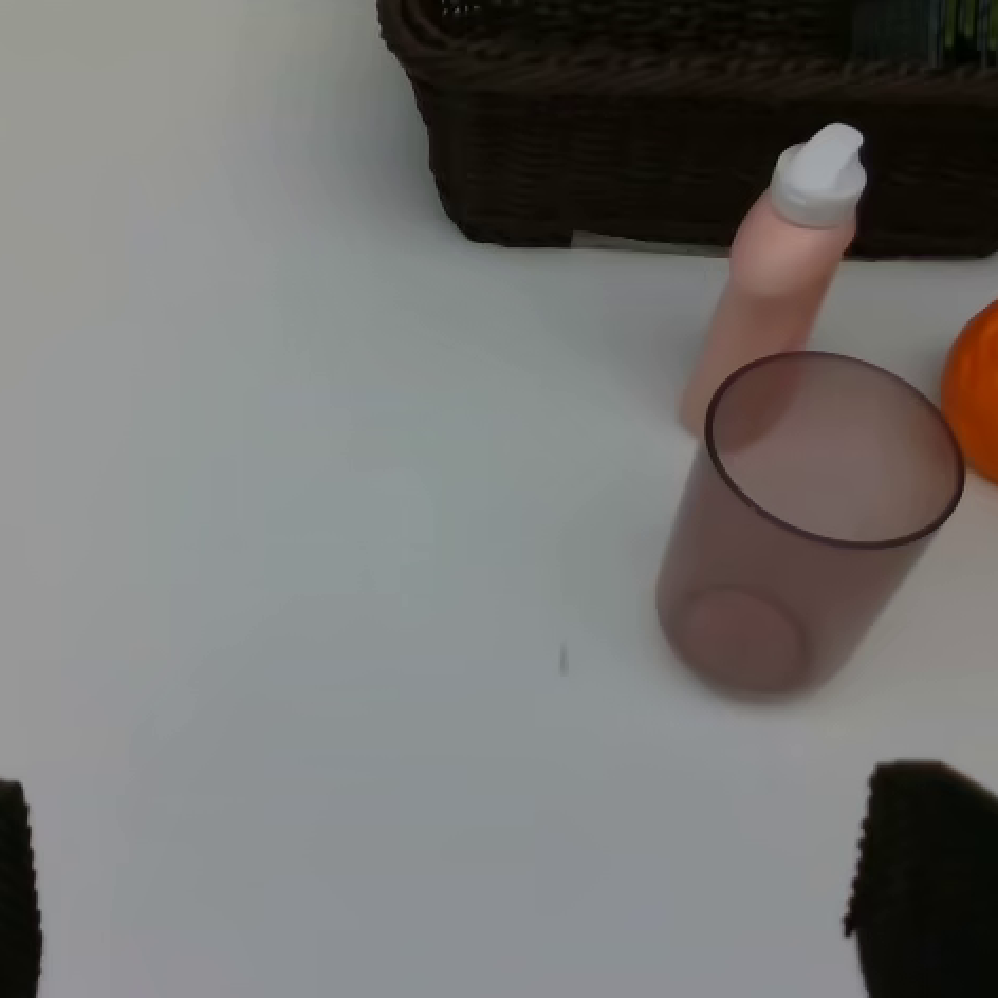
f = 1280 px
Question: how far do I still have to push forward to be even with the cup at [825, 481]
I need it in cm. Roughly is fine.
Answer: 25 cm

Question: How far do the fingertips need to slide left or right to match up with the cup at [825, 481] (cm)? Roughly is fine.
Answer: right 12 cm

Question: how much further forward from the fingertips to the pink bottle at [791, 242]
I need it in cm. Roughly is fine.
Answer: 30 cm

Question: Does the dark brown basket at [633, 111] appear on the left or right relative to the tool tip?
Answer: right

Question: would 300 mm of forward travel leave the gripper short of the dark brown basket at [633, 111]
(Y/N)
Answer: Y

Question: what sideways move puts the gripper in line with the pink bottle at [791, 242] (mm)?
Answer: right 118 mm

